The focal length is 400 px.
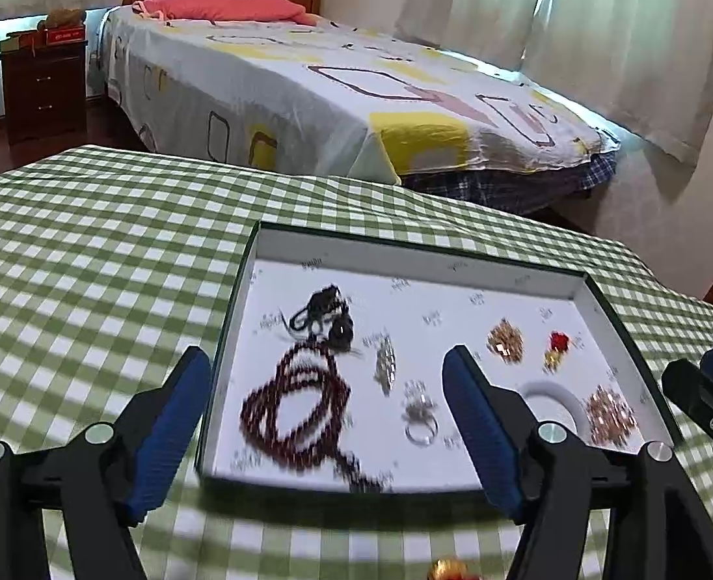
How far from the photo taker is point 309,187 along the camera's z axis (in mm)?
453

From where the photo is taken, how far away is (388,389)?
0.256 m

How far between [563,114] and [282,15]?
148.6cm

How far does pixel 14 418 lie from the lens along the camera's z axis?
0.162m

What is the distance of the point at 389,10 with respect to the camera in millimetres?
1977

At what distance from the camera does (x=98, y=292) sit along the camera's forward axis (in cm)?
25.5

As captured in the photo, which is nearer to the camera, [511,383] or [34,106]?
[511,383]

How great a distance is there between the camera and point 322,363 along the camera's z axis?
26.0cm

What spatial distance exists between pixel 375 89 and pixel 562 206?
4.555 ft

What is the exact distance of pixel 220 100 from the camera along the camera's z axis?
713mm

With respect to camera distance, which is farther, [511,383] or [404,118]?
[404,118]

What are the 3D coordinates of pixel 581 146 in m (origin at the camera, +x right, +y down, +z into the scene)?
(0.764, -0.456, 1.129)

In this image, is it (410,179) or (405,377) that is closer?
(405,377)

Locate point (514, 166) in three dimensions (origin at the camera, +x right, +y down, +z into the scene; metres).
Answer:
(0.350, -0.260, 0.797)

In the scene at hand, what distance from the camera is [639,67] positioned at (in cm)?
111.2

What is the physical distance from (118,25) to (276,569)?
6.606 feet

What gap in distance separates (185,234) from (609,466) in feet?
1.140

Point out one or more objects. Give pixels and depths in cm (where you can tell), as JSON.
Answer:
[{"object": "green-and-white checked tablecloth", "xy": [36, 255], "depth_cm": 26.2}, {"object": "small red charm", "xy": [559, 343], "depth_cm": 32.0}, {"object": "dark red bead strand", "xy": [296, 411]}, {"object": "silver ring", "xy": [422, 428]}, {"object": "shallow white-lined tray", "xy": [598, 301], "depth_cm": 34.6}, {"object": "black cord pendant", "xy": [325, 320]}]
